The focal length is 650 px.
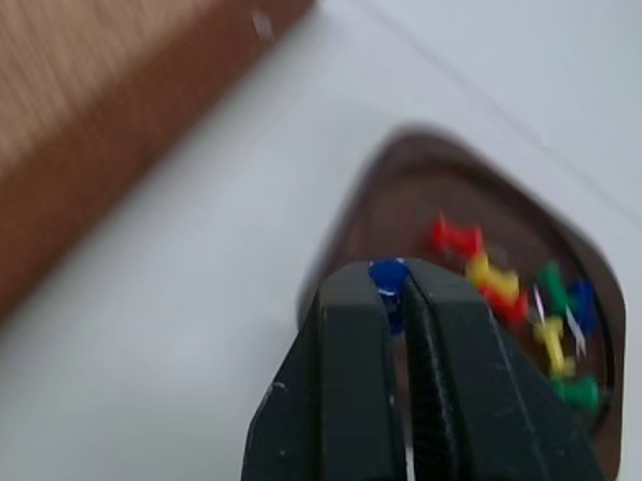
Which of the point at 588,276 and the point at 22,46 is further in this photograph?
the point at 588,276

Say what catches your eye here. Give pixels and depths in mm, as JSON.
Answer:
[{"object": "blue pushpin", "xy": [388, 273], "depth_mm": 93}, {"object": "dark red-brown tray", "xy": [381, 184], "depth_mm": 168}]

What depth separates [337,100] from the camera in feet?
0.648

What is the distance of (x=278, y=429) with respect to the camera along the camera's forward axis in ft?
0.215

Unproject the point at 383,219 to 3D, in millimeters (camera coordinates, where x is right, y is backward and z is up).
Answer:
(16, -163, 5)

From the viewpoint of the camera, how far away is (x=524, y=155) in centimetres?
24.2

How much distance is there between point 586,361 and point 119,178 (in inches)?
5.32

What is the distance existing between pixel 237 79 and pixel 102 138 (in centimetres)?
4.4

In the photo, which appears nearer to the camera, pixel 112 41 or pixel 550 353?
pixel 112 41

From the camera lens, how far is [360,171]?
7.39 inches

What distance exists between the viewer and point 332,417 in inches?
2.48

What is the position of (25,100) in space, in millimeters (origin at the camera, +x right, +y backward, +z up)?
(-60, -129, 28)

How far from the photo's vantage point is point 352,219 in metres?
0.161

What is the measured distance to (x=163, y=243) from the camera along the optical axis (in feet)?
0.473

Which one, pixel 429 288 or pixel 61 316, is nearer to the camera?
pixel 429 288

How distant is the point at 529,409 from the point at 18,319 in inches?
3.79

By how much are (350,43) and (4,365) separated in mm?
149

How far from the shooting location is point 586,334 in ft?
0.608
